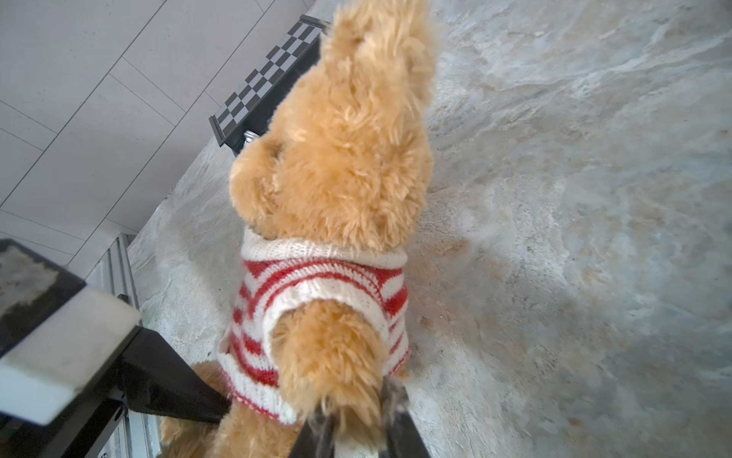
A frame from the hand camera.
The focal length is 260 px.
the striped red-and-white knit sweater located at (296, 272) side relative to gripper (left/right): Left
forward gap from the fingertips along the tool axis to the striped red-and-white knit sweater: 1 in
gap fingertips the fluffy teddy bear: 3 in
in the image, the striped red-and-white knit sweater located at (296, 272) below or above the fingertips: Above
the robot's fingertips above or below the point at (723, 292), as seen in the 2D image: Below
